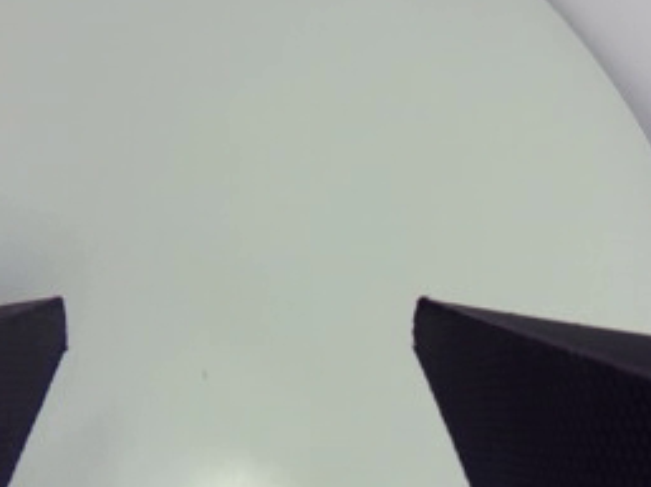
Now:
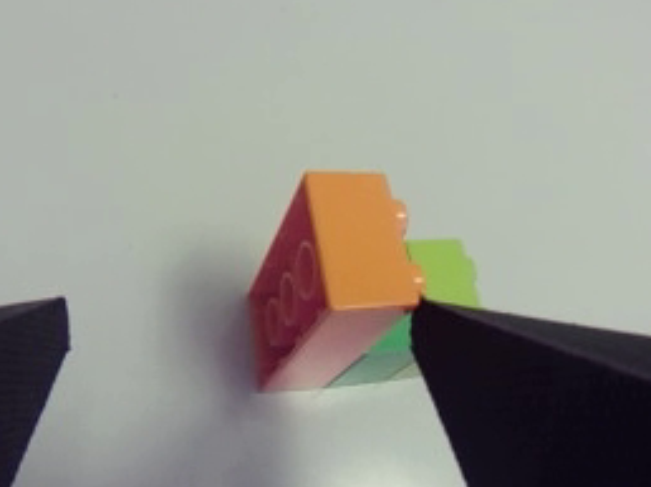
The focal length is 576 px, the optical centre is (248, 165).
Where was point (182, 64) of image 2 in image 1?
[265, 337]
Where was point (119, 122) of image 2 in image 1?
[214, 402]
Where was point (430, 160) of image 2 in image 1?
[430, 430]
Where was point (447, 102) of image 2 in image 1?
hidden
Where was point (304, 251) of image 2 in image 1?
out of view
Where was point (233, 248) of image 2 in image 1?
out of view
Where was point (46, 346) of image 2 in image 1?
on the gripper
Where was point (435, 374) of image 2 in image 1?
on the gripper
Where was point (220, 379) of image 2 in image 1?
out of view
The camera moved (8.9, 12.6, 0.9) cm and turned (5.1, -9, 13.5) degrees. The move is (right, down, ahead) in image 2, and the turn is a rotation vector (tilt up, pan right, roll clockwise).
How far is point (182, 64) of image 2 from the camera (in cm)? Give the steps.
Same point in image 1: (265, 337)
Lens distortion: small
With the camera's turn undone = (265, 337) rotated by (-5.1, 9, -13.5) degrees = (406, 379)
Parallax in y = 379 − 64 = 315 px
Pixels from centre = 379 − 165 = 214 px
Depth = (focal length × move down − pixels from centre × move ahead) / parallax = (576 × 12.6 − 214 × 0.9) / 315 = (7257.6 − 192.6) / 315 = 7065 / 315 = 22.4 cm
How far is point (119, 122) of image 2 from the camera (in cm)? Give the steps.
Same point in image 1: (214, 402)
Lens distortion: too large to triangulate
Depth by eye ≈ 19.6 cm
